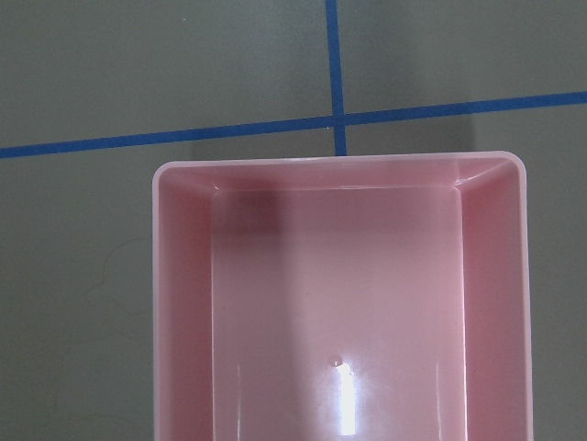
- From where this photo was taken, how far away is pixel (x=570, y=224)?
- about 36.3 cm
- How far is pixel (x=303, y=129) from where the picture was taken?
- about 38.8 cm
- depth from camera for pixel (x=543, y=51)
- about 36.8 cm
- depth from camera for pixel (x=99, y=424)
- about 40.0 cm
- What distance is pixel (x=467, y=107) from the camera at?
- about 37.4 cm
